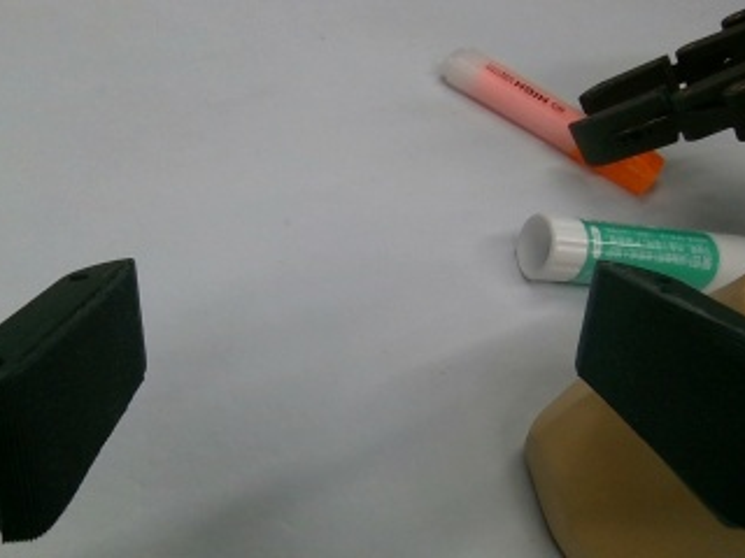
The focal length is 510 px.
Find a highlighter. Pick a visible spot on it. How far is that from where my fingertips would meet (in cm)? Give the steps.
Where the fingertips would meet: pixel (373, 288), depth ≈ 11.2 cm
Highlighter: pixel (501, 89), depth ≈ 25.8 cm
Ahead = object depth − fingertip depth = 25.8 − 11.2 = 14.6 cm
Right of the fingertips ≈ 7.9 cm
Down from the fingertips ≈ -9.9 cm
Straight-line distance = √(ahead² + right² + down²) = √(14.6² + 7.9² + (-9.9)²) = 19.3 cm
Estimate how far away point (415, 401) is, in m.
0.160
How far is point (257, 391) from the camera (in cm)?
15.2
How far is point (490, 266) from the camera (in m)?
0.201
